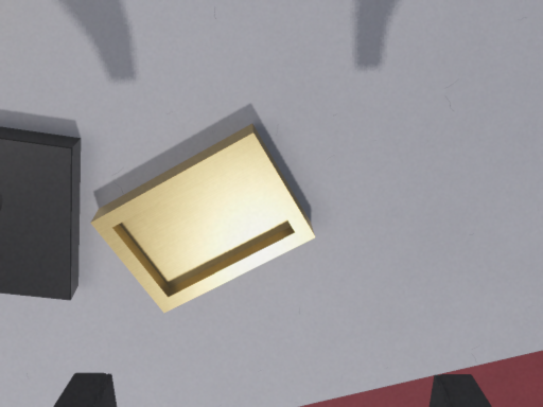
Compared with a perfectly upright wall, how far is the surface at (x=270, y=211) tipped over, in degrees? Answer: 90°.
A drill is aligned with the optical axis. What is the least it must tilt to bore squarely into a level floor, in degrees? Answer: 26°.
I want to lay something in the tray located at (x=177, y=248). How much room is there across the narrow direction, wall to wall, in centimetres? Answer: 5 cm.
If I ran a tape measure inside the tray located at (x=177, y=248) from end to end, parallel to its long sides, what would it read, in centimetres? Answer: 7 cm.
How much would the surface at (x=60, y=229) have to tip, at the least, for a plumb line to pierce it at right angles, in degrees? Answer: 0°.
